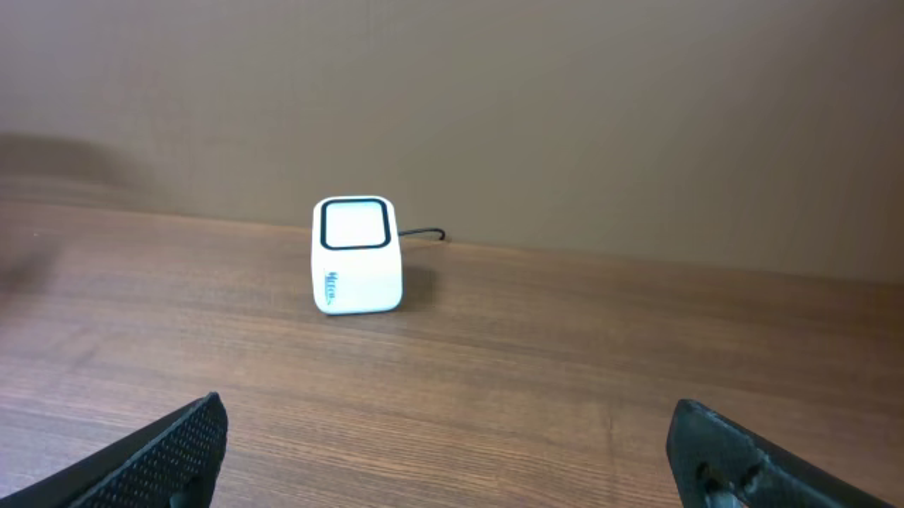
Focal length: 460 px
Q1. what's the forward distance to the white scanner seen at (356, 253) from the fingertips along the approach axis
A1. 34.5 cm.

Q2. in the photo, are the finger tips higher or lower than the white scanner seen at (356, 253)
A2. Lower.

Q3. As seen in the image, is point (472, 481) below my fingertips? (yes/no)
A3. Yes.

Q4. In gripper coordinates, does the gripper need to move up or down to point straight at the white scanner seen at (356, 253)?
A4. Down.

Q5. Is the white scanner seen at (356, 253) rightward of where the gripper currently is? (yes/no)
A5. No.

